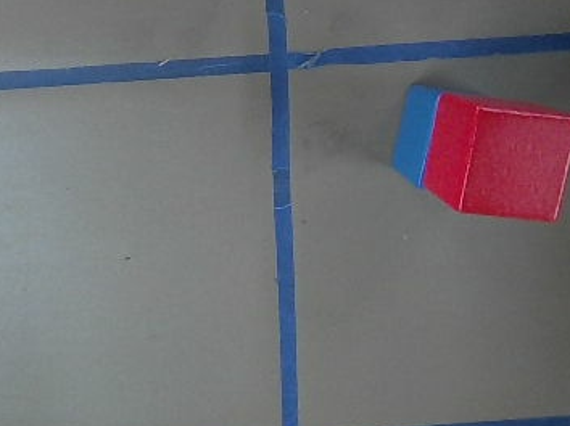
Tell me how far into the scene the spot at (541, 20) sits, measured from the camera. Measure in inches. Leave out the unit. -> 16.9
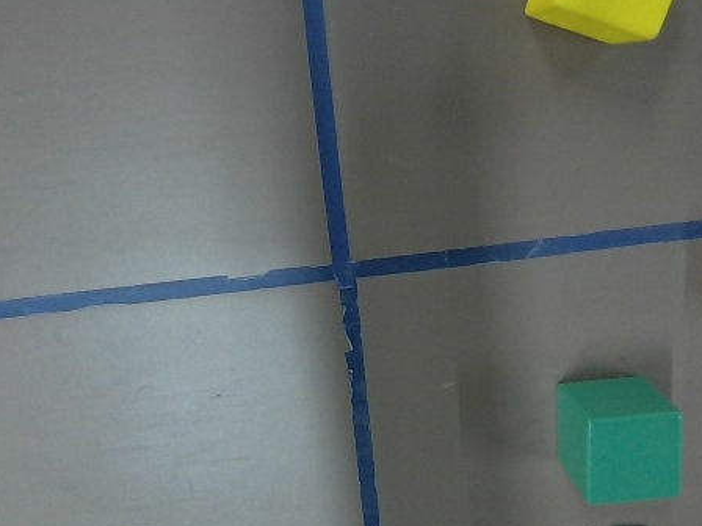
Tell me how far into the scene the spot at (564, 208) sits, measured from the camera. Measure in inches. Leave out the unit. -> 15.4
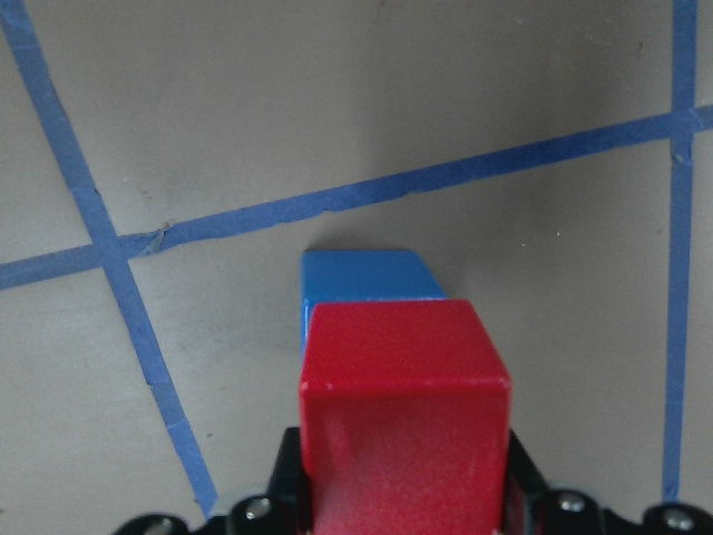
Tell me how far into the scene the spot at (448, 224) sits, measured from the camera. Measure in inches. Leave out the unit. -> 8.5
